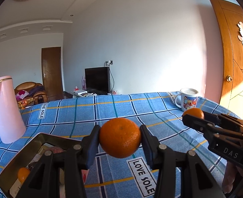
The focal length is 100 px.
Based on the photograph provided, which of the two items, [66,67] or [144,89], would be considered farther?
[66,67]

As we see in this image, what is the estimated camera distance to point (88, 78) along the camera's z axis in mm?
2000

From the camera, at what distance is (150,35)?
3.694ft

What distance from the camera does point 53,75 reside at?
3444 mm

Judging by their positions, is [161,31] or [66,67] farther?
[66,67]

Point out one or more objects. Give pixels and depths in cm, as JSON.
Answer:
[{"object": "blue checked tabletop", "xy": [82, 110], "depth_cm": 37.1}, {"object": "tin", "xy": [39, 137], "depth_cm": 18.3}]

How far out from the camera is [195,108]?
0.134m

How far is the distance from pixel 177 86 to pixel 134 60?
69.8cm

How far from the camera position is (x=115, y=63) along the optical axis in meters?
1.666

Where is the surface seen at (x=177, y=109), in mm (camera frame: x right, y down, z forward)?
(273, 48, 441)

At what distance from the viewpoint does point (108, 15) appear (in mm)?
1465

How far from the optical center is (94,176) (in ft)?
0.476

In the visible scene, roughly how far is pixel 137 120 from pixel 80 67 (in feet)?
8.750

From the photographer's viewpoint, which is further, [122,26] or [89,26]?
[89,26]

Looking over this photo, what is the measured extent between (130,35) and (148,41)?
32.3cm

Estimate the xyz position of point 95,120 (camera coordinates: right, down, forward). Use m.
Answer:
(-0.090, 0.076, 0.347)

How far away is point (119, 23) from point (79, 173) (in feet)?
6.124

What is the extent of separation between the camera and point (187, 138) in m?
0.231
